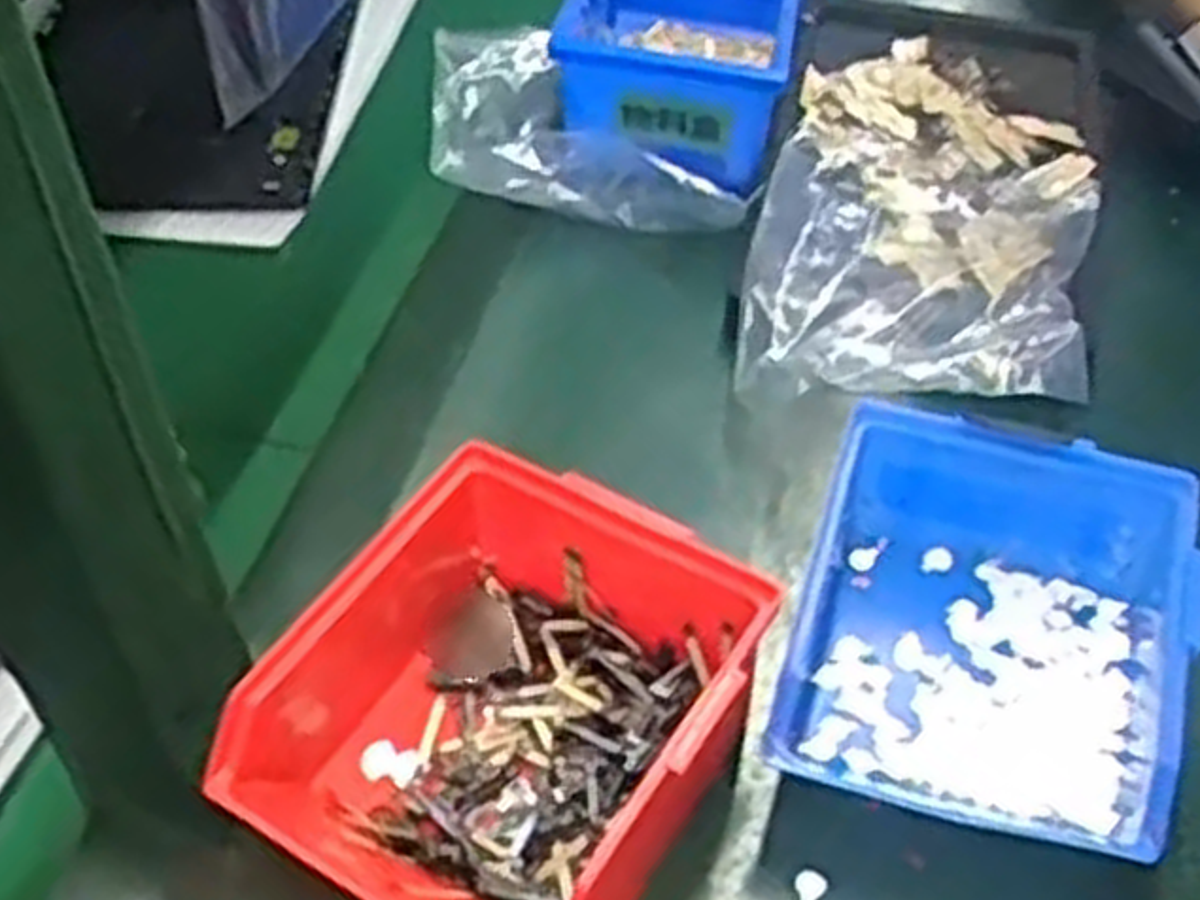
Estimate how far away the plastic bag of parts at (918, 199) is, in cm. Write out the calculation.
Endpoints: (918, 37), (918, 393)
Physical size ≈ 16.0 cm
Size in the image = 393 − 37 = 356 px
Focal length ≈ 1510 px
Distance = focal length × physical size ÷ size in the image = 1510 × 16.0 ÷ 356 = 67.9 cm
